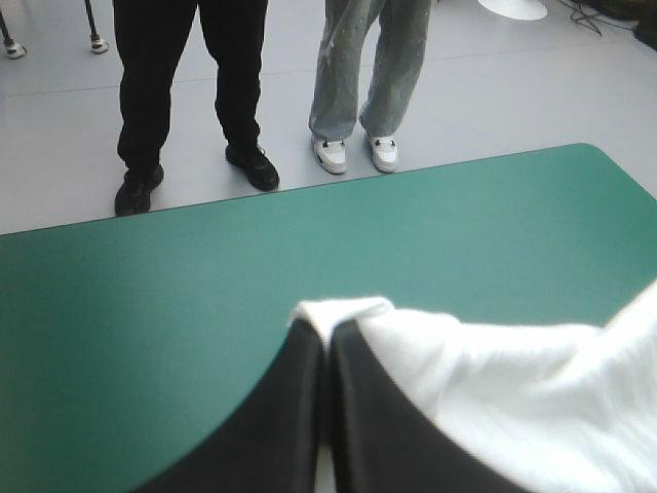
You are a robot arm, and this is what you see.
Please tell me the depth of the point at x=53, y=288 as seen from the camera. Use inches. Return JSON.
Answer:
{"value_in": 23.0}
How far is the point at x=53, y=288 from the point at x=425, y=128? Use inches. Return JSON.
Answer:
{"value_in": 61.4}
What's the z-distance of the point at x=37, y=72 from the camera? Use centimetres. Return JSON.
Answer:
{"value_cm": 209.5}
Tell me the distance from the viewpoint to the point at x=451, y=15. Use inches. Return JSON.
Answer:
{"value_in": 103.2}
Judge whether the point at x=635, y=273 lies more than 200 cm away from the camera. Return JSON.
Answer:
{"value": false}
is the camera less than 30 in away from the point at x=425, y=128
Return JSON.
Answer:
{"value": false}
